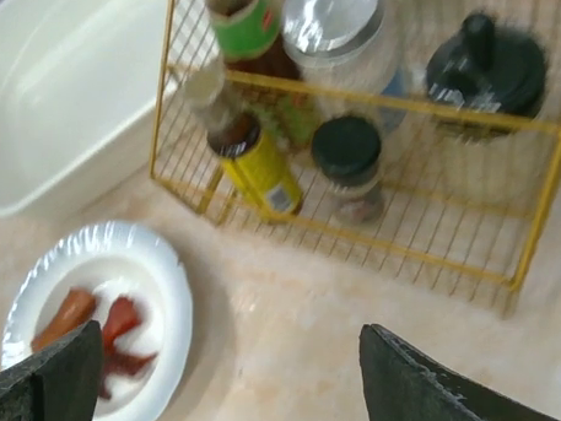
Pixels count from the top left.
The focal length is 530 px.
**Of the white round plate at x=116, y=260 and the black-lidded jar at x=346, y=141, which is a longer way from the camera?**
The white round plate.

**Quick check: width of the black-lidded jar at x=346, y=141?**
Approximately 0.034 m.

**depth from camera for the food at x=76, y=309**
Approximately 0.496 m.

